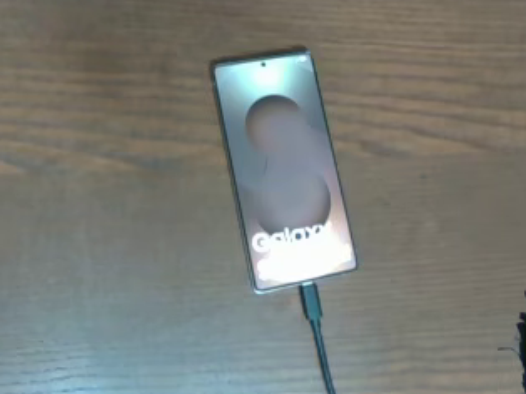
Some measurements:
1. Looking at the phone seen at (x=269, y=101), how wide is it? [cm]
7.6
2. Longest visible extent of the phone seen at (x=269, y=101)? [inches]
6.4
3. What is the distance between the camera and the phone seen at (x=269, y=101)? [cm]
39.0
